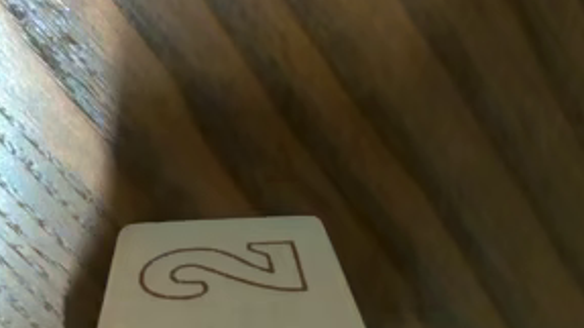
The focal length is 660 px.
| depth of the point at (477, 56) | 0.09 metres |
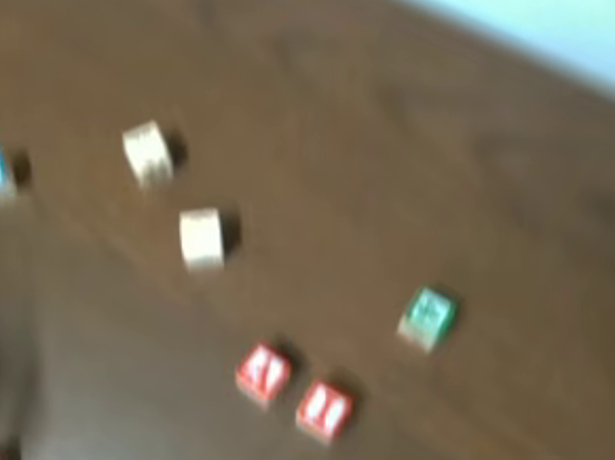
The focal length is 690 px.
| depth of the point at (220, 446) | 0.50 metres |
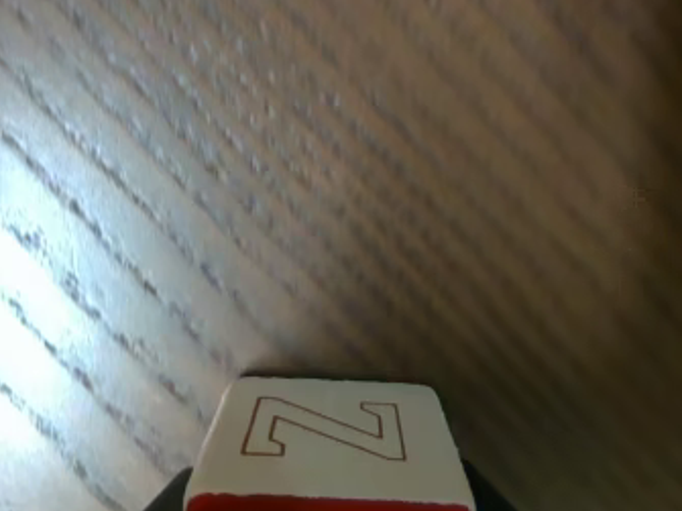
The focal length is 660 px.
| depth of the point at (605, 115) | 0.09 metres |
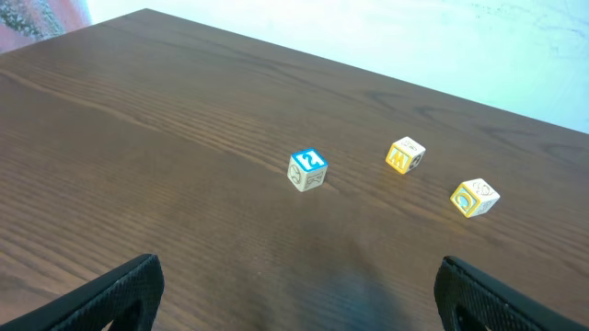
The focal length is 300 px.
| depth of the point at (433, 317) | 0.24 metres |
